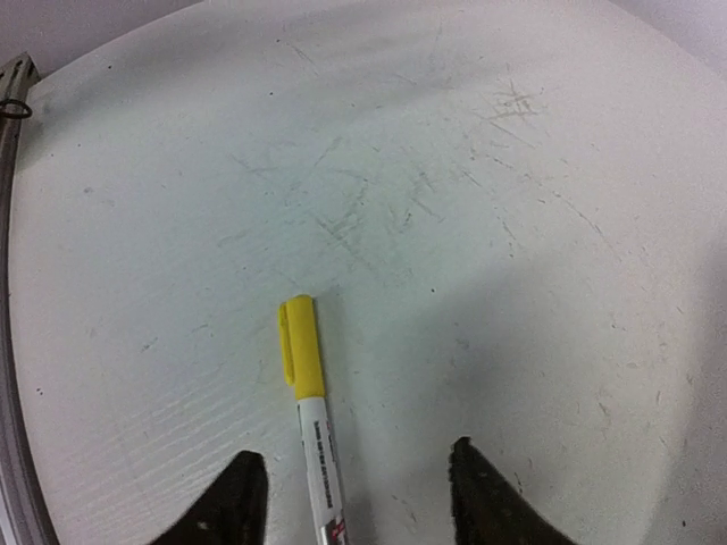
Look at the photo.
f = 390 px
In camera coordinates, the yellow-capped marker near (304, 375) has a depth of 15 centimeters.
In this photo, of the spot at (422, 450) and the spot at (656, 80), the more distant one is the spot at (656, 80).
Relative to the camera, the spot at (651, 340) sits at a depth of 15 centimeters.
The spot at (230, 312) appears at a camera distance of 16 centimeters.
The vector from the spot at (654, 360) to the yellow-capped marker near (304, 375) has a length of 16 centimeters.
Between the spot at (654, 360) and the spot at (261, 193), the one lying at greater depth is the spot at (261, 193).
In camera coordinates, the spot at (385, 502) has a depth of 13 centimeters.
